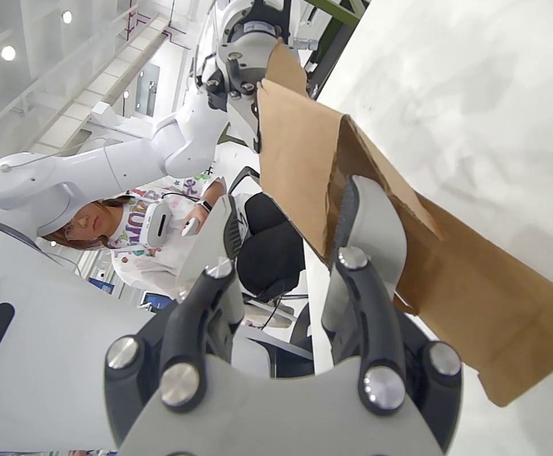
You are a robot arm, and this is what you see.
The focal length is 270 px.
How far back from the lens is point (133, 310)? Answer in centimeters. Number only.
49.2

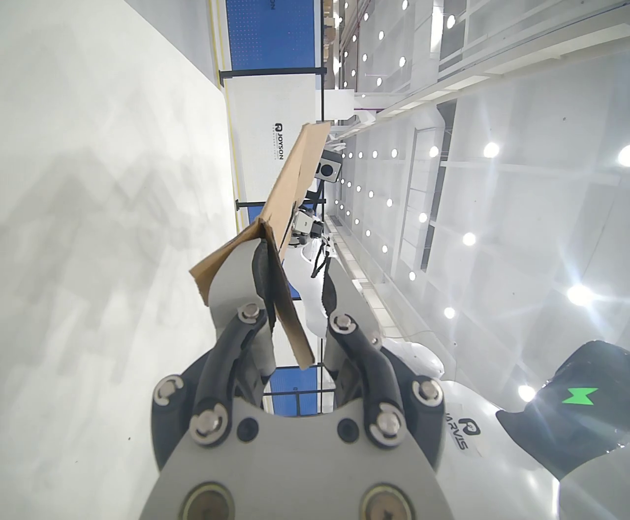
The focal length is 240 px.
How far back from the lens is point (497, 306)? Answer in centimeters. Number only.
331.3

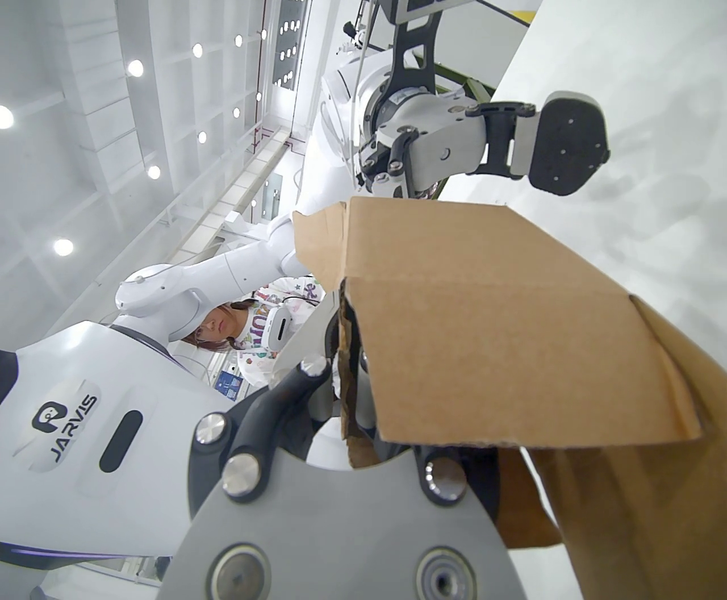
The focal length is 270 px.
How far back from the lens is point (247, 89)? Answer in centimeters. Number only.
531.5

